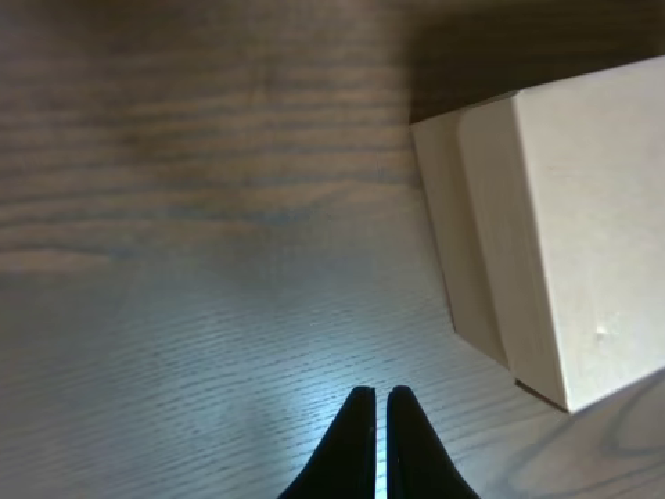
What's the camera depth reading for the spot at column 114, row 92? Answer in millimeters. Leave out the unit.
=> 221
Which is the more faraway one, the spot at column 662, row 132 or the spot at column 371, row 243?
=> spot at column 371, row 243
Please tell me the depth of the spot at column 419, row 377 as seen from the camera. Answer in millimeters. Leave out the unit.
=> 277
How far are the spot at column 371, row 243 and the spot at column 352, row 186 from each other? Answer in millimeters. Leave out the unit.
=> 34
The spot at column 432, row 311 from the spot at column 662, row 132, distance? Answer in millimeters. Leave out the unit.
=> 153
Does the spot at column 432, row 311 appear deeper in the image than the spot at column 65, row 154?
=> Yes.
